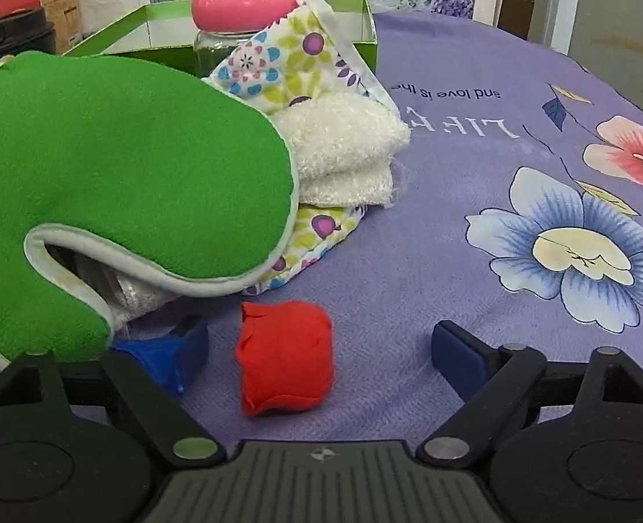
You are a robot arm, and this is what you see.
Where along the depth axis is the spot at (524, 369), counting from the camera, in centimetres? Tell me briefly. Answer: Depth: 8.3 centimeters.
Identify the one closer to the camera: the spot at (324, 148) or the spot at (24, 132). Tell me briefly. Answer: I'd say the spot at (24, 132).
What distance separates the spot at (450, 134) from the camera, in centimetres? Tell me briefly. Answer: It's roughly 31.6 centimeters from the lens.
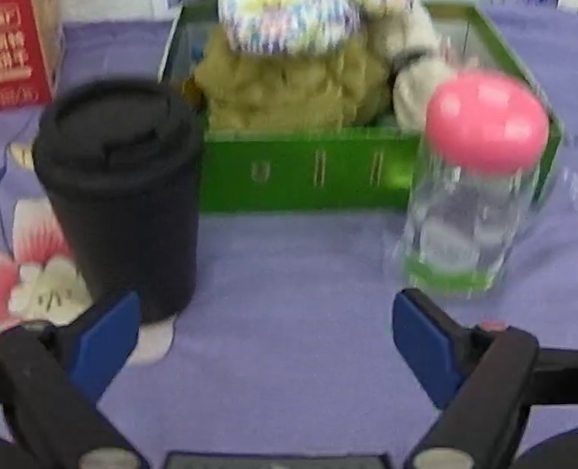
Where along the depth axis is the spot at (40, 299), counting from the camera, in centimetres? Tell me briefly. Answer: Depth: 32.1 centimeters.
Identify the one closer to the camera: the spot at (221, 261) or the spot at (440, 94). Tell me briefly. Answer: I'd say the spot at (440, 94).
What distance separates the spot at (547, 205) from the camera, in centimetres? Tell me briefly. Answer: It's roughly 39.1 centimeters from the lens.
